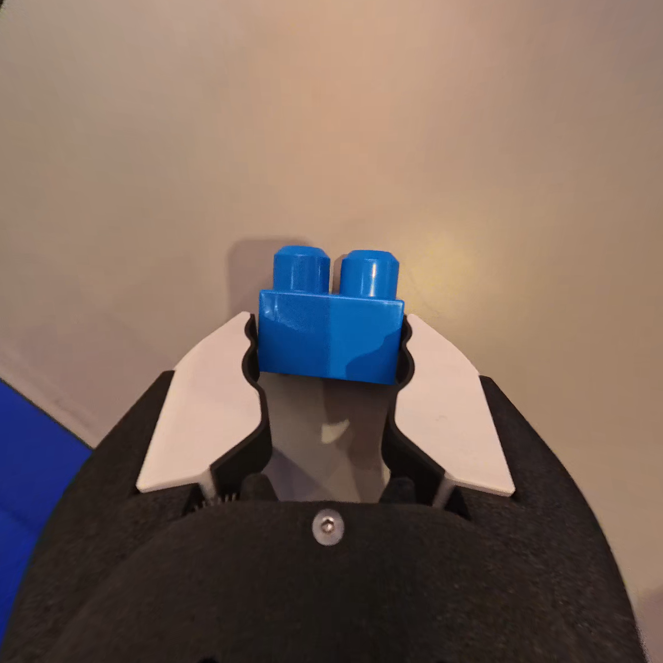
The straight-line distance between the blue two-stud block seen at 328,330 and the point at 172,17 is 16.6 centimeters.
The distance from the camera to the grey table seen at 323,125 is 13.6 centimeters.
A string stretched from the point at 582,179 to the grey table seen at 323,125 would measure 12.6 centimeters.
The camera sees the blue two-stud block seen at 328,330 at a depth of 12.1 centimeters.
